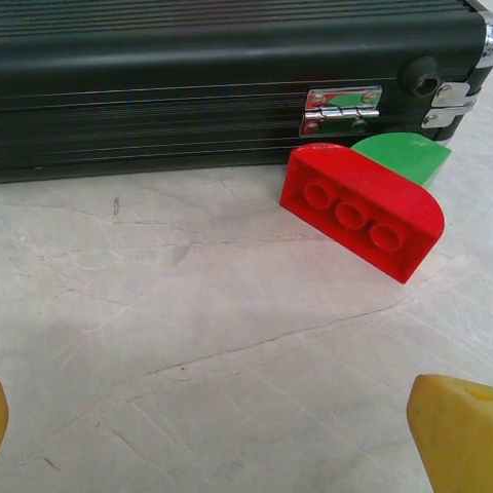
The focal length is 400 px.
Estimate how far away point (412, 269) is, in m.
0.156
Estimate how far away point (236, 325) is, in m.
0.153
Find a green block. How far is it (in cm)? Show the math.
Location: (410, 154)
Edge pixels: (375, 135), (438, 169)
Size in pixels = √((438 − 375)² + (169 − 135)²) = 72 px
Actual size ≈ 2.8 cm
Distance = focal length × actual size / size in pixels = 400 × 2.8 / 72 = 15.6 cm
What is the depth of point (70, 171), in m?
0.185
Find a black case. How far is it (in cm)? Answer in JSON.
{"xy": [1, 89], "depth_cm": 14.9}
